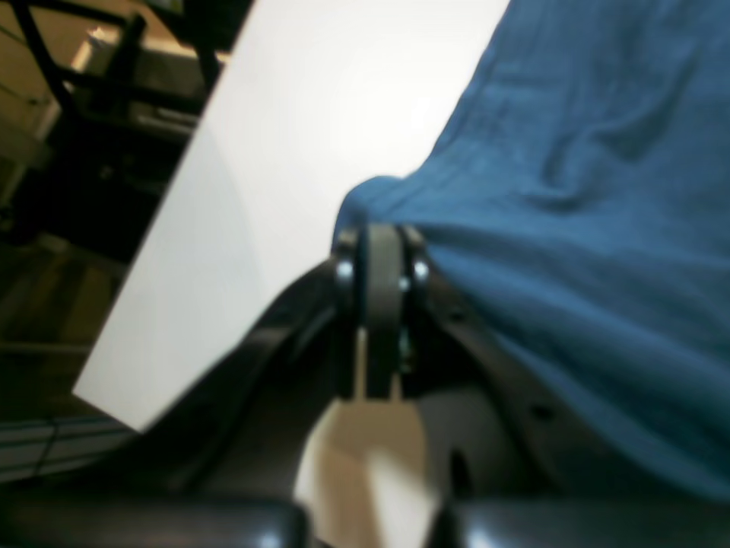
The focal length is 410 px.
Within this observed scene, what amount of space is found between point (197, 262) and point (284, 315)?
0.201 metres

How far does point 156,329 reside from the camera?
259 mm

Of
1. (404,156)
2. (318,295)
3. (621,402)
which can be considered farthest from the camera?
(404,156)

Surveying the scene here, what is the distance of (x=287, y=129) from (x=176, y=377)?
6.67 inches

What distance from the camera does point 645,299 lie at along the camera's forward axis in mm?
179

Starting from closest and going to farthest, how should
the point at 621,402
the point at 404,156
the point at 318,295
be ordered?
1. the point at 318,295
2. the point at 621,402
3. the point at 404,156

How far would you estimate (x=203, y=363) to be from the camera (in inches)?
9.50

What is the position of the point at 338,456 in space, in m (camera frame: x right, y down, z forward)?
(-0.013, 0.089, 0.202)

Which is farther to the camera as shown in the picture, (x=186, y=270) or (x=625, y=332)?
(x=186, y=270)

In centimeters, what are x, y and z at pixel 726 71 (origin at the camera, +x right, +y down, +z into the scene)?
(17.9, -10.0, 20.0)

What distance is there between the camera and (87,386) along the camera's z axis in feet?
0.857

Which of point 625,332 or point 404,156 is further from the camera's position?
point 404,156

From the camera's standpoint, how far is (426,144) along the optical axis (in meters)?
0.238

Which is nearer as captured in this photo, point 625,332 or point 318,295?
point 318,295

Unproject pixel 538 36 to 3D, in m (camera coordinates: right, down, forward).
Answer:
(0.100, -0.137, 0.236)

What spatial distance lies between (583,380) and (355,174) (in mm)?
161

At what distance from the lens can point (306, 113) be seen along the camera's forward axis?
10.69 inches

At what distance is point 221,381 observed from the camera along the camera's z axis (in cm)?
6.7

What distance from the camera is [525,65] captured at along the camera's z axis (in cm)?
23.3

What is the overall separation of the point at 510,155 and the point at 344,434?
165mm

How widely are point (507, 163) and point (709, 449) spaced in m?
0.149

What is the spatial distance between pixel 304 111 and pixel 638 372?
236mm

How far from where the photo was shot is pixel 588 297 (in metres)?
0.180
